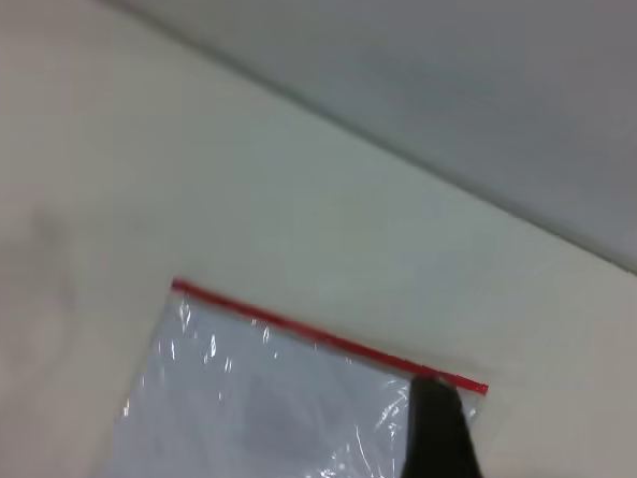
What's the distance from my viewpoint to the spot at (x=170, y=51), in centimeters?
approximately 75.8 centimeters
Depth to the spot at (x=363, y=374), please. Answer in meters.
approximately 0.608 meters
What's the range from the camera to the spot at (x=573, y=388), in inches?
approximately 22.9 inches
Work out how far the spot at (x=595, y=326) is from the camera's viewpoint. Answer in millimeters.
approximately 597 millimeters
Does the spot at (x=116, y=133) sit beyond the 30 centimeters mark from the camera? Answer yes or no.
yes
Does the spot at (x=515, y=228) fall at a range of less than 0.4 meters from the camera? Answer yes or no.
no
